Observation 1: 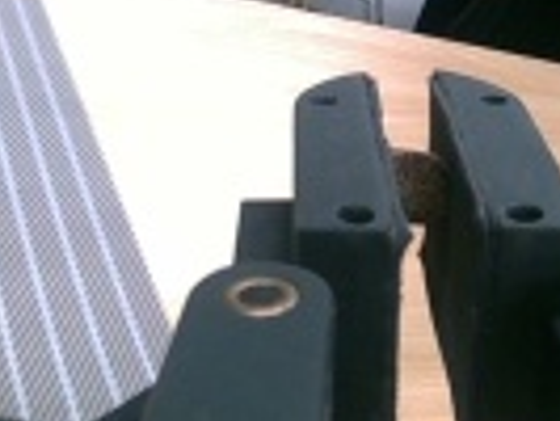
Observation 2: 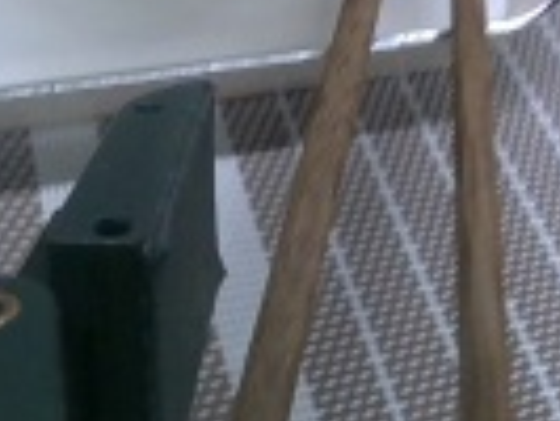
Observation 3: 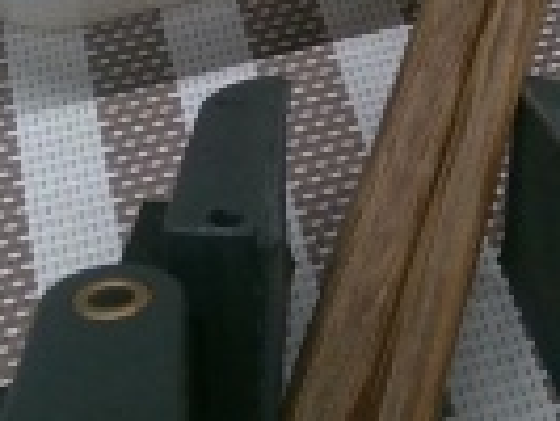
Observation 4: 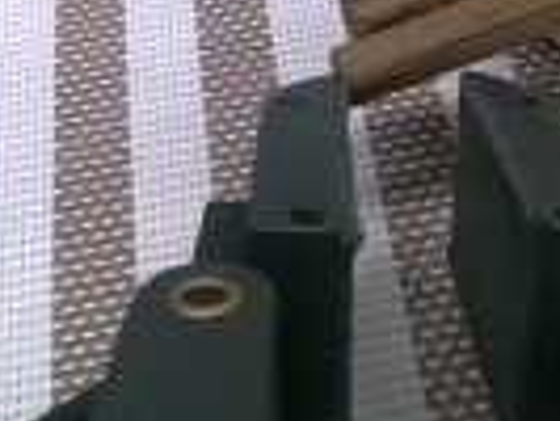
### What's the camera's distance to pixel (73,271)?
0.125 m

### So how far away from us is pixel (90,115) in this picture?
0.137 m

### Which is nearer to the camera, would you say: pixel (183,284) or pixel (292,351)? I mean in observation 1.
pixel (292,351)

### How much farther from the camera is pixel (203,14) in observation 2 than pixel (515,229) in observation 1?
0.102 m

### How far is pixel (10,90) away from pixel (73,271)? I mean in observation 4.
0.034 m

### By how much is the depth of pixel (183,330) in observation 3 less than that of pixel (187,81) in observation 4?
0.069 m

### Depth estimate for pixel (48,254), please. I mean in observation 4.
0.127 m

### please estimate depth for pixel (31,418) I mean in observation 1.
0.240 m

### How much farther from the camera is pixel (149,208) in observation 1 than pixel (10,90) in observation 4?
0.186 m

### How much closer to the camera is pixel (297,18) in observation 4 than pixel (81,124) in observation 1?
0.208 m

